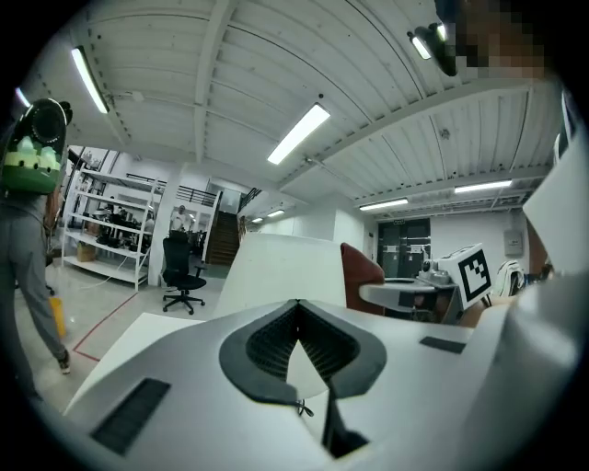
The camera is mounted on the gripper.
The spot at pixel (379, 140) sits 1.7 m from the camera.
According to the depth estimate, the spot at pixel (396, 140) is 1.6 m from the camera.
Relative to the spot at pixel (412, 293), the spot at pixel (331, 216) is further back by 3.3 m.
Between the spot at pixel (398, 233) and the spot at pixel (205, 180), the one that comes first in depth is the spot at pixel (398, 233).
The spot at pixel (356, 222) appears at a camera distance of 3.9 m.
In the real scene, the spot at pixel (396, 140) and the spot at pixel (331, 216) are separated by 2.2 m, point to point.
